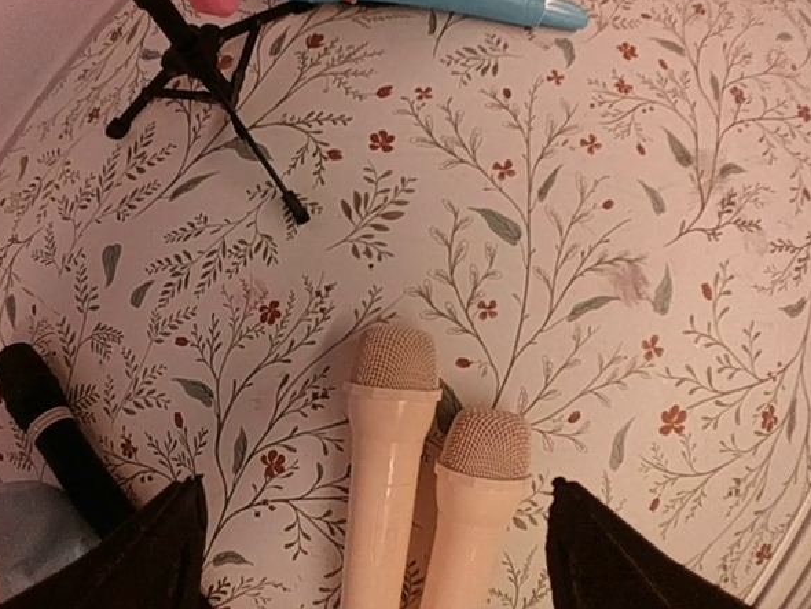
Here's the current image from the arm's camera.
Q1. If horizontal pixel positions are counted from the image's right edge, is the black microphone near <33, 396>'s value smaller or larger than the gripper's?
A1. Larger

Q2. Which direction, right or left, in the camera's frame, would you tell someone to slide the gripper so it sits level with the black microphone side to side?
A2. Left

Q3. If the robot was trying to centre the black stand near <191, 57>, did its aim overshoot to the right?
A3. Yes

